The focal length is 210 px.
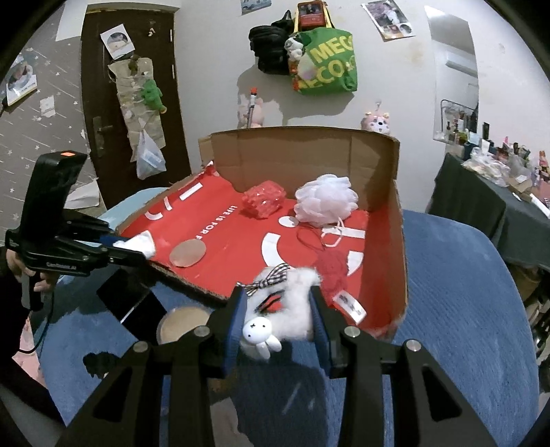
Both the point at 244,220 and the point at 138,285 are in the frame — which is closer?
the point at 138,285

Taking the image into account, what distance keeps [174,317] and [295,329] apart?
0.075 meters

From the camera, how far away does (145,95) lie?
0.933m

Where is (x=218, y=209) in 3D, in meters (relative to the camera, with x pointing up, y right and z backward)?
(0.055, -0.107, -0.382)

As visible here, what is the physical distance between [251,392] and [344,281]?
130 millimetres

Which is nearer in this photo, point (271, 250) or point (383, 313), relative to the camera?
point (383, 313)

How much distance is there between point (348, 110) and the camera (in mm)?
941

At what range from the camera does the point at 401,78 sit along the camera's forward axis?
70.0cm

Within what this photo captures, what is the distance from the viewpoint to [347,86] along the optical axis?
78.4cm

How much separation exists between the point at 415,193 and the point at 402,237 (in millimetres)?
1158

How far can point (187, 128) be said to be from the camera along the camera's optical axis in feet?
4.592

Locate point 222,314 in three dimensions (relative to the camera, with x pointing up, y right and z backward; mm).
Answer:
(-34, -24, -89)

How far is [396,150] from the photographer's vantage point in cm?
24.4

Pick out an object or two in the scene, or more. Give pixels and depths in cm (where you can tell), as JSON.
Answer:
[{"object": "blue cloth", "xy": [464, 309]}, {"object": "fluffy white bunny plush", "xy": [292, 309], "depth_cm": 10.7}]

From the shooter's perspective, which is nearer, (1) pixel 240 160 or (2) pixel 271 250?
(2) pixel 271 250

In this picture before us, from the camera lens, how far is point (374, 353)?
0.061m

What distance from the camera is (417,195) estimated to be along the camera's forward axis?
103.3 cm

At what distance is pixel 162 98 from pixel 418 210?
1.903 meters
